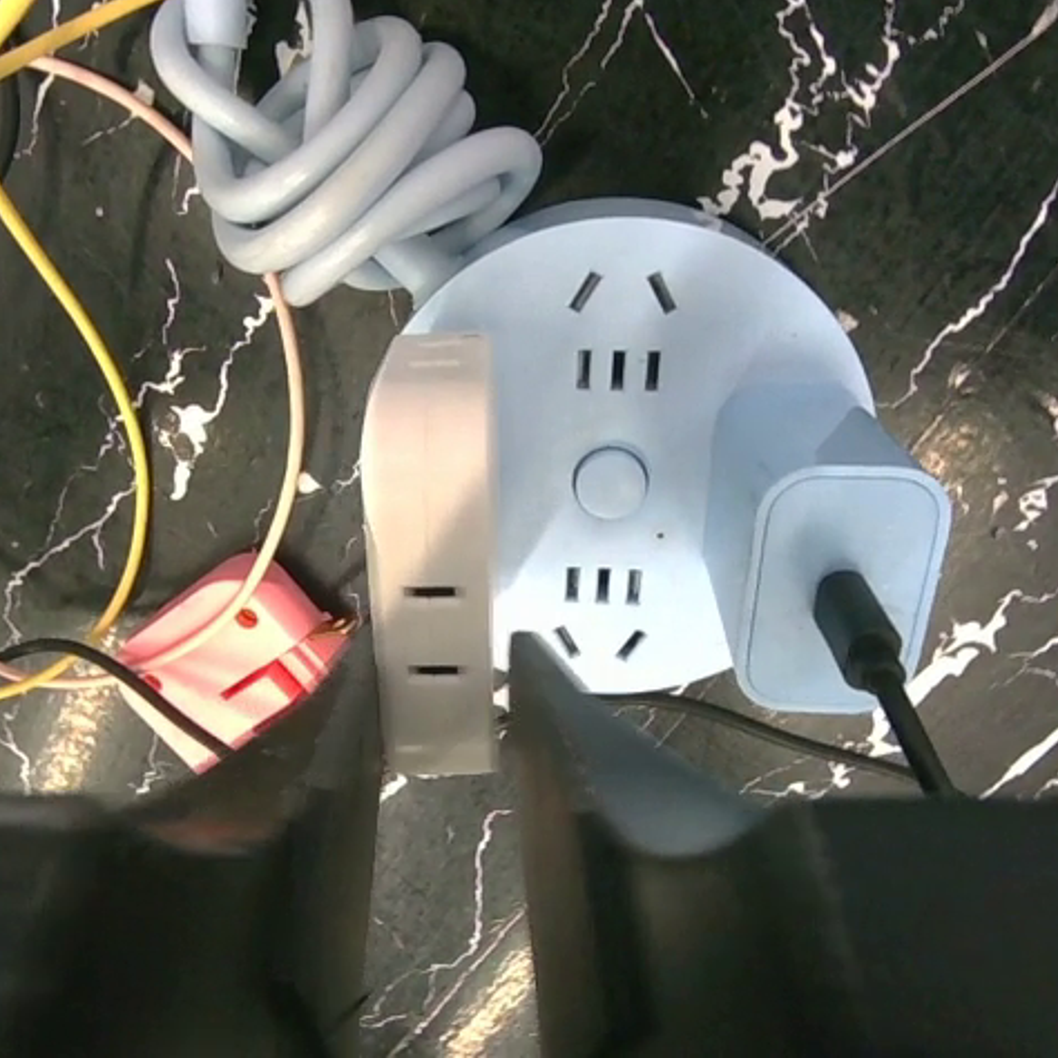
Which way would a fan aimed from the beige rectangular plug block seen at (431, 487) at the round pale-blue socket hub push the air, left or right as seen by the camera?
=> right
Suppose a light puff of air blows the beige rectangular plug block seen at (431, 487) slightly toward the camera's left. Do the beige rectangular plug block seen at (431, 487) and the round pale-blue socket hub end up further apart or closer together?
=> further apart
